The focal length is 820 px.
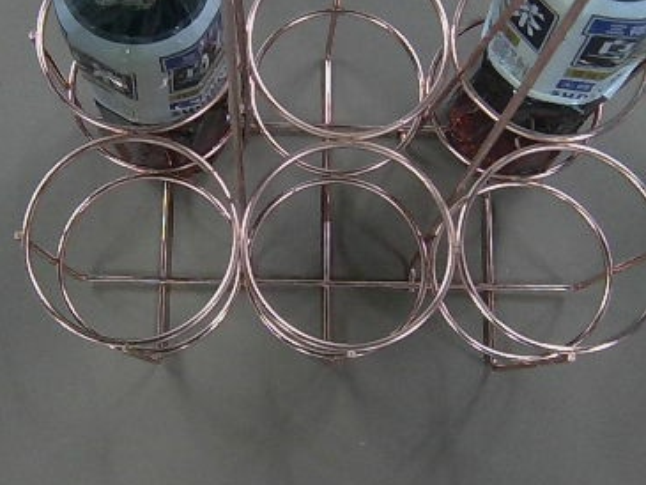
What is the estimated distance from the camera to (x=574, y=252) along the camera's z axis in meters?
0.458

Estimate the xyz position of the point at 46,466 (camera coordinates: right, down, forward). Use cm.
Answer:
(-14.1, 11.5, 41.3)

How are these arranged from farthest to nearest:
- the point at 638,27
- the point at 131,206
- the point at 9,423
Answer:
the point at 131,206 > the point at 9,423 > the point at 638,27

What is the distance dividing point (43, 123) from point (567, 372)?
12.41 inches

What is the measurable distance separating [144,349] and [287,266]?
8.8 cm

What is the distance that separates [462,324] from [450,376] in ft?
0.094

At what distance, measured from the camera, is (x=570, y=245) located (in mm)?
459

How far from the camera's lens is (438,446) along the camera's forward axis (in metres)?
0.430

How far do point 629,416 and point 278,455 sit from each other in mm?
186

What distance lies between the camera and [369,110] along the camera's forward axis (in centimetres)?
46.7

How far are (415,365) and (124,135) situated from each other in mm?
199

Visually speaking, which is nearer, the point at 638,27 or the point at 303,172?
the point at 638,27

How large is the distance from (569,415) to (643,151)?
0.154 meters

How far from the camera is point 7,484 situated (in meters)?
0.410

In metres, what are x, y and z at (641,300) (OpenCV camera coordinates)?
(0.172, 0.031, 0.455)

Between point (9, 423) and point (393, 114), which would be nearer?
point (9, 423)

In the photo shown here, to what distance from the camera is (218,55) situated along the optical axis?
0.316 metres

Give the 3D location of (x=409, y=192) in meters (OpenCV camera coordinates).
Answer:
(0.048, -0.028, 0.458)

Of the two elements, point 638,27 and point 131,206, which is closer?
point 638,27

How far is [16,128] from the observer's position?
44.9cm

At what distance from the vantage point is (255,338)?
435mm

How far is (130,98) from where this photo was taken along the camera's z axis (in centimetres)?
31.3

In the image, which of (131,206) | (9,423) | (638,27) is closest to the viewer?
(638,27)
